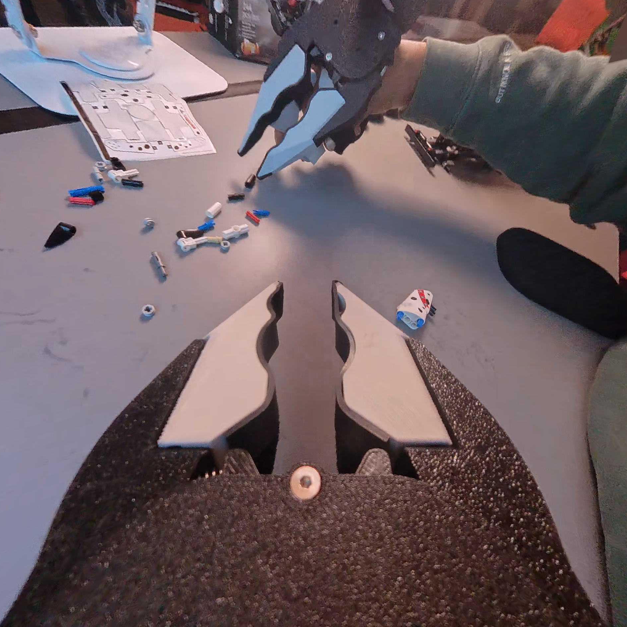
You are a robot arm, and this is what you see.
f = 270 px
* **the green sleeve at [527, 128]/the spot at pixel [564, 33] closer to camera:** The green sleeve at [527, 128].
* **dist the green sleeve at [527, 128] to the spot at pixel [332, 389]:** 324 millimetres.
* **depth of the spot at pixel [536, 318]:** 307 millimetres.
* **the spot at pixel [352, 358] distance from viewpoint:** 90 millimetres.
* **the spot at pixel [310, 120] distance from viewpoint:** 243 millimetres.
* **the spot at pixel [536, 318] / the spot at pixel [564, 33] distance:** 3097 millimetres.
